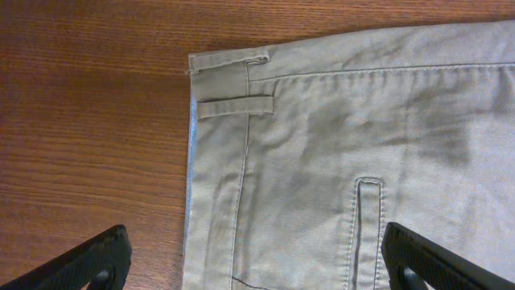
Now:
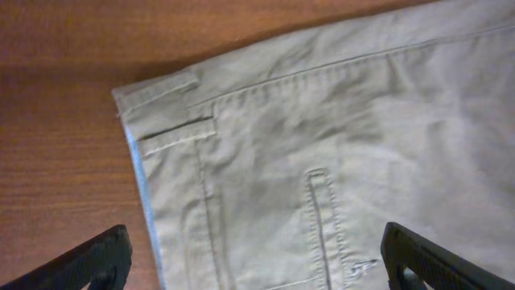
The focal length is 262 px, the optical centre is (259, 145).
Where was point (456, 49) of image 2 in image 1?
out of view
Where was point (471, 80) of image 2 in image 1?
out of view
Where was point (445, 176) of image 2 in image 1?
out of view
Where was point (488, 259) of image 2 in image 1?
out of view
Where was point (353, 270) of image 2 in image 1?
out of view
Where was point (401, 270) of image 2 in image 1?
on the gripper
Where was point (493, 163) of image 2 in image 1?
out of view
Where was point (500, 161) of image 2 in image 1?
out of view
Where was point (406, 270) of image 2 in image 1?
on the gripper
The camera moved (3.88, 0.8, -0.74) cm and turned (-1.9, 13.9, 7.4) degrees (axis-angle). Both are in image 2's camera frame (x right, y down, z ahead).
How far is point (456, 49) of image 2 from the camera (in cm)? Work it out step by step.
Match in image 1: out of view, so can't triangulate
Depth by eye ~ 21.8 cm
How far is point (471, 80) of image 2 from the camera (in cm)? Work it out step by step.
Match in image 1: out of view, so can't triangulate
Depth by eye ~ 21.9 cm
